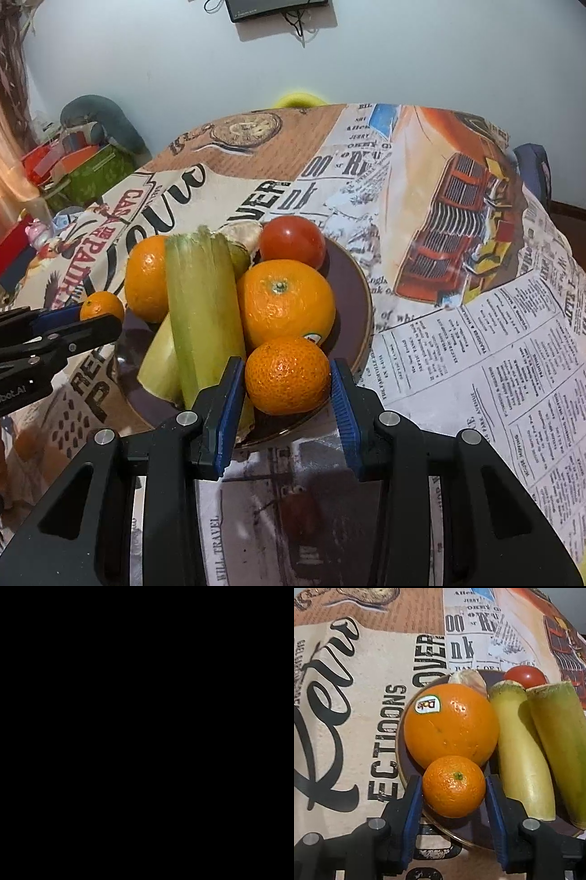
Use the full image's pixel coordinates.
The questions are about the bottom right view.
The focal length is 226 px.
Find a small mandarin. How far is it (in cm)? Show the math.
Position in the image: (453, 785)
Edges: (423, 787), (485, 787)
Size in pixels = 485 - 423 = 62 px
Actual size ≈ 3.1 cm
Distance from the camera = focal length * actual size / size in pixels = 226 * 3.1 / 62 = 11.3 cm
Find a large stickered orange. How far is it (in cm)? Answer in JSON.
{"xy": [451, 725], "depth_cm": 13.9}
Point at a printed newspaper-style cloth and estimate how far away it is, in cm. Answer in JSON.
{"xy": [308, 707], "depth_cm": 18.6}
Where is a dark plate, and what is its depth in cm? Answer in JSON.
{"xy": [477, 835], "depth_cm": 13.6}
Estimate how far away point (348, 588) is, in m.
0.333
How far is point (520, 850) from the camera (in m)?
0.066
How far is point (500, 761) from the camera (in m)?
0.160
